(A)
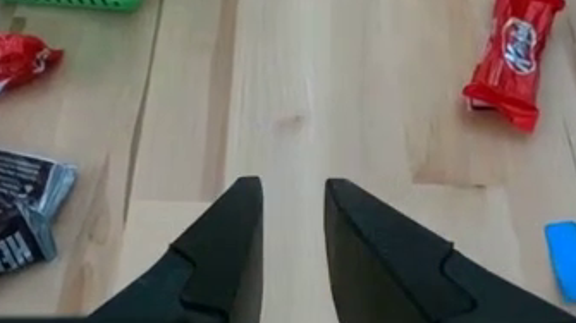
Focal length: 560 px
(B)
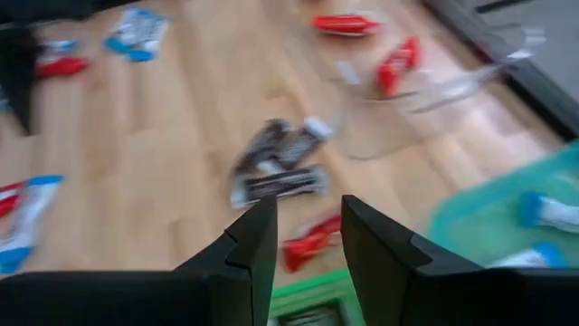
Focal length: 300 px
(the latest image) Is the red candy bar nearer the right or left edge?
right
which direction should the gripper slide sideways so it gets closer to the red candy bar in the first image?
right
